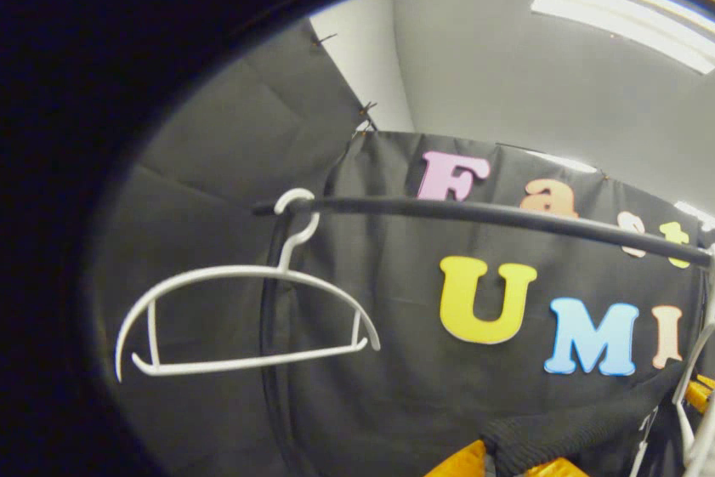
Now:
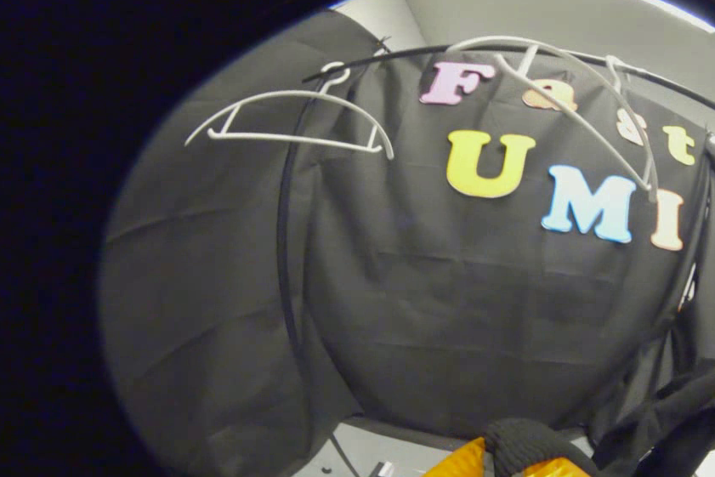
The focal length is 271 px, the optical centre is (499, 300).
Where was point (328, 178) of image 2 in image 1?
[305, 309]
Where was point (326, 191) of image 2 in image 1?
[304, 324]
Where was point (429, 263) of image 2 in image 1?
[427, 414]
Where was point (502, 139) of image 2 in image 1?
[501, 269]
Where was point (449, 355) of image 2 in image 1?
out of view
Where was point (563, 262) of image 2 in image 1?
[565, 402]
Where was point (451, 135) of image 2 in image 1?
[444, 263]
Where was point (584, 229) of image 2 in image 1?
[588, 368]
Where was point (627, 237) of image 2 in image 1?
[630, 369]
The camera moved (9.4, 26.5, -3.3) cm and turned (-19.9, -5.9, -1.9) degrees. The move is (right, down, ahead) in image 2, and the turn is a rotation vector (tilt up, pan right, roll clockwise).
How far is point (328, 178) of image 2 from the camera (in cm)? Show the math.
In image 1: (305, 309)
Lens distortion: too large to triangulate
Estimated depth ~ 77.2 cm
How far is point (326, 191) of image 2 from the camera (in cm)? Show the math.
In image 1: (304, 324)
Lens distortion: too large to triangulate
Estimated depth ~ 79.1 cm
